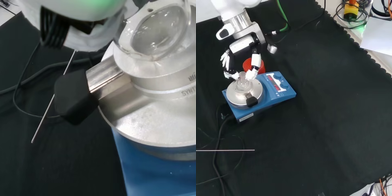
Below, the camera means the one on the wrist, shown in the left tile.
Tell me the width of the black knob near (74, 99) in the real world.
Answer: 3.1 centimeters
